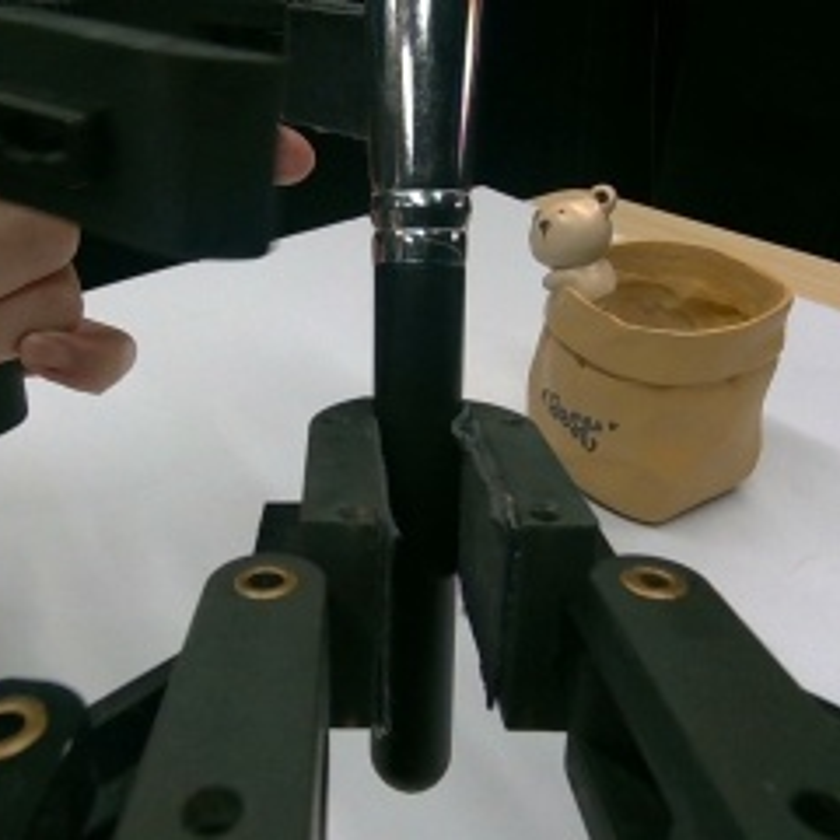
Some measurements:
Operator: Is the small tan sack-shaped holder at pixel x=656, y=358's width under 16 centimetres?
Robot: yes
Operator: Where along the depth axis is the small tan sack-shaped holder at pixel x=656, y=358, counting from the camera, in centimetres? Just the number.
Robot: 23.1
